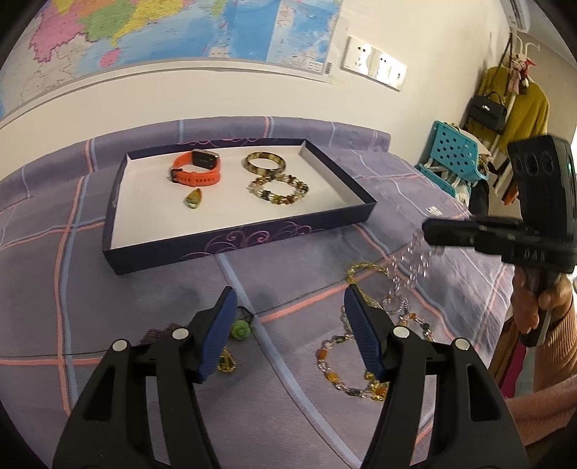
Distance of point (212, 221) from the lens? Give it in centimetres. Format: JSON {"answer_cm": 21.9}
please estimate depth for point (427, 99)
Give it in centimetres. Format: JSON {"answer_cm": 58.6}
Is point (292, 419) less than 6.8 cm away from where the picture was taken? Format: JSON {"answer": false}
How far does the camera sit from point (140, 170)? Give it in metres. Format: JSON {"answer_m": 0.252}
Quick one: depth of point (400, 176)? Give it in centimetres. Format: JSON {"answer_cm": 42.5}
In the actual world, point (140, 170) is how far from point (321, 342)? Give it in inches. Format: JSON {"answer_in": 12.0}
